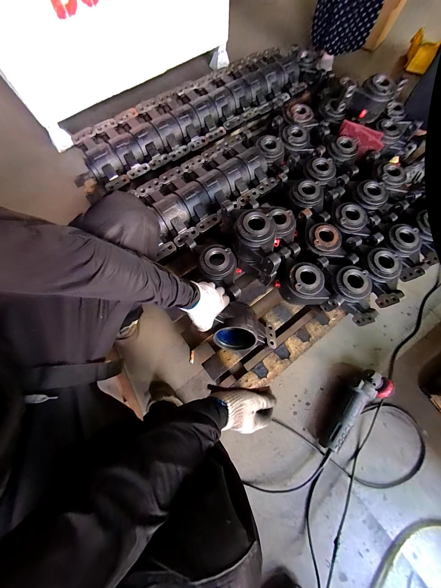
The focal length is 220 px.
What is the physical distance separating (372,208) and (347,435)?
682 mm

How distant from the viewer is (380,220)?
0.673 m

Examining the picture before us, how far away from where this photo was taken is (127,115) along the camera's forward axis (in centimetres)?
77.8

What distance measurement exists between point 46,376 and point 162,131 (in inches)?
32.99

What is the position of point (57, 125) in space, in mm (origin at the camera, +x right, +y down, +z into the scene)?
(-697, -720, 936)

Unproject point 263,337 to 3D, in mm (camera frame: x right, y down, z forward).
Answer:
(113, 116, 580)

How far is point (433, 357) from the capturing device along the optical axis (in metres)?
0.719

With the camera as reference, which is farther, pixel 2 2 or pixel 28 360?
pixel 2 2

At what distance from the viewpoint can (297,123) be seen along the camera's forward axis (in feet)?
2.644

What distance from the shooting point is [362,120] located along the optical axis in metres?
0.791

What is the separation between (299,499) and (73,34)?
1.658 m

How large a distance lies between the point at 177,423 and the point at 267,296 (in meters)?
0.532

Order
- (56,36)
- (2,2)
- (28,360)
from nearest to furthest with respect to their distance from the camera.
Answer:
(28,360), (2,2), (56,36)

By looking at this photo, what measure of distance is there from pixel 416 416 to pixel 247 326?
61.4 cm

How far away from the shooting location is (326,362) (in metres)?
0.710

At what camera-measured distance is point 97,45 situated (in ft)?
2.765

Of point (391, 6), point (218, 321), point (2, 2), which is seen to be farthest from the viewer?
point (391, 6)

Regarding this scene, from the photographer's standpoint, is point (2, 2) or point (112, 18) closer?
point (2, 2)

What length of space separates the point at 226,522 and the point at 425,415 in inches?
28.88

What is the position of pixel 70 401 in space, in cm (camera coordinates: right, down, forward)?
(-22.0, 15.8, 32.2)

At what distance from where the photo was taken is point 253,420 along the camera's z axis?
0.423 metres

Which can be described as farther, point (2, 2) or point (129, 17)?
point (129, 17)

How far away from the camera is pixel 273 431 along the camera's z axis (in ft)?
2.105
